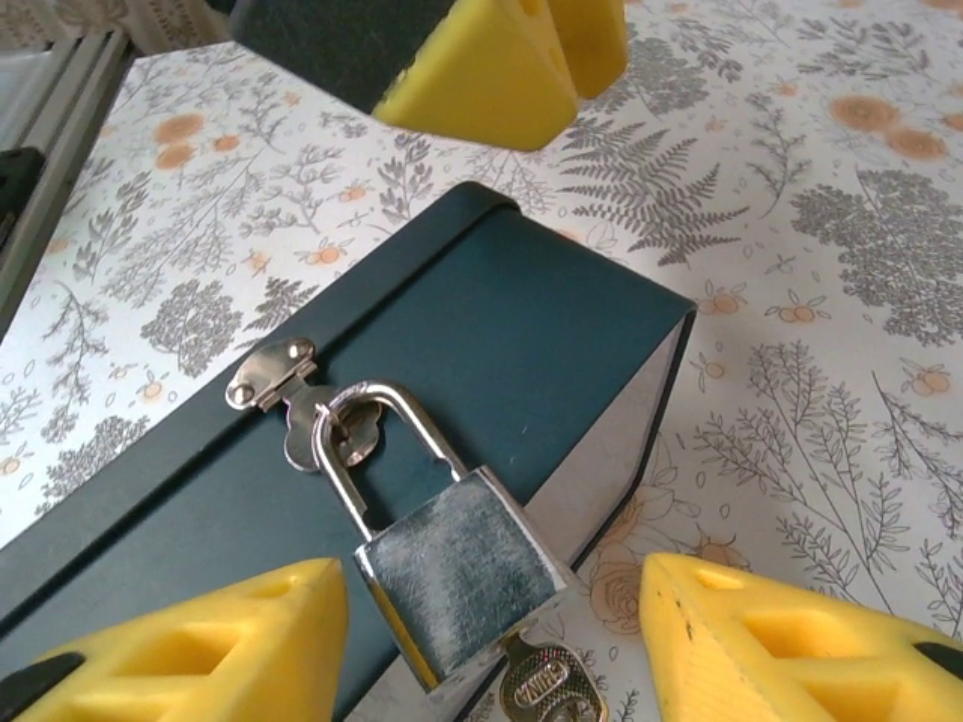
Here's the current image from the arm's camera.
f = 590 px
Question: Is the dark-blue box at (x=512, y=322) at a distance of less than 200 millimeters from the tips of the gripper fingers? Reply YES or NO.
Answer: YES

